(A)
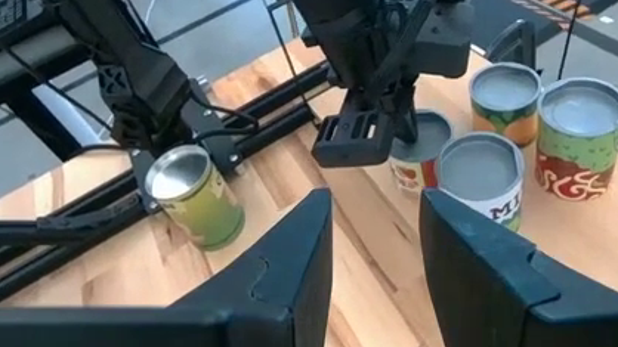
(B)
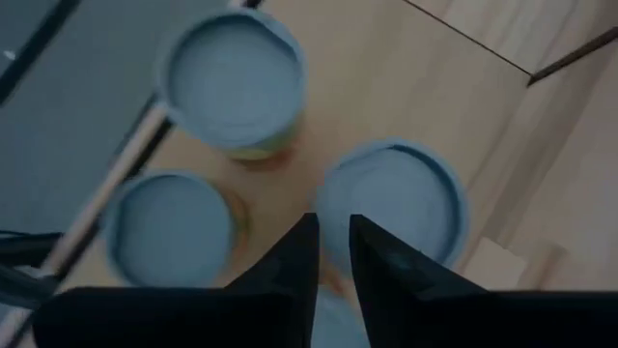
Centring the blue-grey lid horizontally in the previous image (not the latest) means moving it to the left.
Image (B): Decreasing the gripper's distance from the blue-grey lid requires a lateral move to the left.
